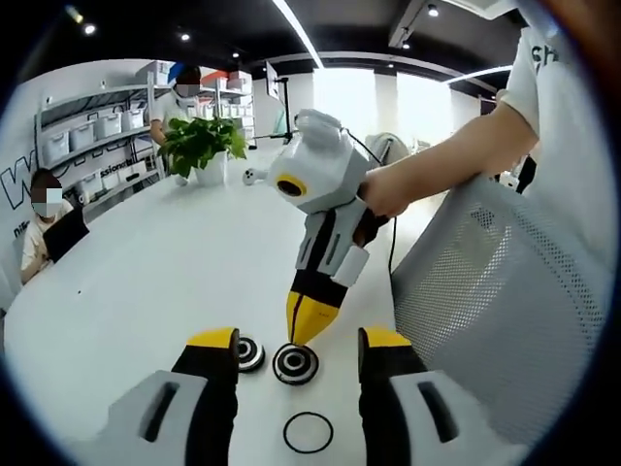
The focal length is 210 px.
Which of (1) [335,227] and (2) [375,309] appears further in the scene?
(2) [375,309]

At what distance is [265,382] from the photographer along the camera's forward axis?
161 millimetres

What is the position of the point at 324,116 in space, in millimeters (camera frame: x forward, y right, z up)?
(143, 15, 94)

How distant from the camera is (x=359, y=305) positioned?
246mm

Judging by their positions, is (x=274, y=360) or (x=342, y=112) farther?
(x=342, y=112)

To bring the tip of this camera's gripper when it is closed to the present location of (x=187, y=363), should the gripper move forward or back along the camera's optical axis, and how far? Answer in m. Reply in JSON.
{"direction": "back", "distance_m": 0.053}

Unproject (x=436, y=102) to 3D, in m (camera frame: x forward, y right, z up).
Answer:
(3.915, 3.616, 3.710)

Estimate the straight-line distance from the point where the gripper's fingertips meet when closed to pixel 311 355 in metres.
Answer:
0.08

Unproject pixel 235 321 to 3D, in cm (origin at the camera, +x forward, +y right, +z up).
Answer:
(22.7, -8.7, -10.6)

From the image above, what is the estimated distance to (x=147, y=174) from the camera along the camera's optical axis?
1.77 m

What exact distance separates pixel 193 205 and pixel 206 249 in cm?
28.9

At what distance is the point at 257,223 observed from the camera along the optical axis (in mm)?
444

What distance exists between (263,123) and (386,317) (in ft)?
19.05

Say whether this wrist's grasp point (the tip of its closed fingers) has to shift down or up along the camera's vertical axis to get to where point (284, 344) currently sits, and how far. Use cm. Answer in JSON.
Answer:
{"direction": "down", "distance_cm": 5.9}

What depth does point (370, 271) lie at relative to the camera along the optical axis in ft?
0.98

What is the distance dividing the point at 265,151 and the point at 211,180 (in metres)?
0.83

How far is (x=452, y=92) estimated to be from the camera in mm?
3572

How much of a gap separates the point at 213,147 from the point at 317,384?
0.77m

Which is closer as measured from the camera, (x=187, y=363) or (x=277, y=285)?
(x=187, y=363)

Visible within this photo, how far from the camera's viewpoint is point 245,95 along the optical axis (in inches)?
148.28

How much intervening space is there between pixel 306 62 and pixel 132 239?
19.669 feet

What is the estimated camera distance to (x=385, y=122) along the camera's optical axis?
4.64 meters

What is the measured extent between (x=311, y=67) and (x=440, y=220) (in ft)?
19.76

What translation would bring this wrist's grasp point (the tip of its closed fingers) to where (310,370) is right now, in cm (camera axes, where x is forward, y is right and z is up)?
(4.4, 0.0, -6.5)

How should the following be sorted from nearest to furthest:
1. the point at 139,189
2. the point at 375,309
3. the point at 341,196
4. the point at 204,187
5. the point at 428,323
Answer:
the point at 341,196
the point at 428,323
the point at 375,309
the point at 204,187
the point at 139,189

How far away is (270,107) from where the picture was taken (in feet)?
15.31

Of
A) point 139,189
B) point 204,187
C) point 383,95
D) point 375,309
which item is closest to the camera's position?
point 375,309
